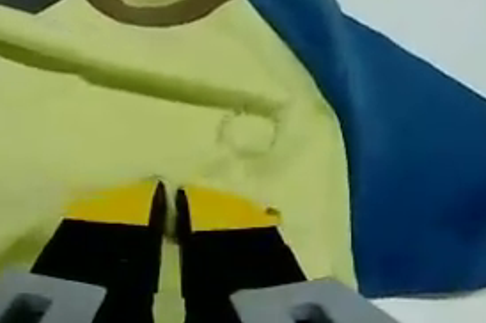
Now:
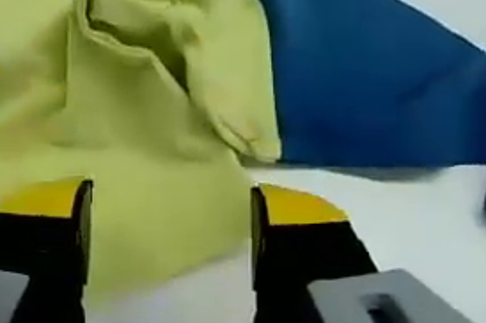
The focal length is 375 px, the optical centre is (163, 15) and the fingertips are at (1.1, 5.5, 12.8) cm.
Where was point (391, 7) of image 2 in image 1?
[462, 99]
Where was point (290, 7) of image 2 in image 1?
[362, 112]
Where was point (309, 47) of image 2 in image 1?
[384, 155]
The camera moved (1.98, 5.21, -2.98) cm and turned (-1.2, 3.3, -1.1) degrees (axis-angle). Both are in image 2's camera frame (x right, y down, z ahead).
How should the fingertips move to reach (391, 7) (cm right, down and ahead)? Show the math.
In image 1: (462, 99)
Lens distortion: too large to triangulate
Estimated depth ≈ 20.2 cm
Right of the camera ≈ 14.1 cm
Down from the camera ≈ -0.5 cm
From the fingertips = (right, down, depth) − fingertips = (14.1, -0.5, 20.2) − (1.1, 5.5, 12.8) = (13.0, -6.0, 7.4) cm
Between the fingers? no
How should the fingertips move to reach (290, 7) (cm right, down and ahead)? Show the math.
In image 1: (362, 112)
Lens distortion: too large to triangulate
Estimated depth ≈ 20.2 cm
Right of the camera ≈ 7.1 cm
Down from the camera ≈ -0.4 cm
From the fingertips = (right, down, depth) − fingertips = (7.1, -0.4, 20.2) − (1.1, 5.5, 12.8) = (6.0, -5.9, 7.4) cm
Between the fingers? no
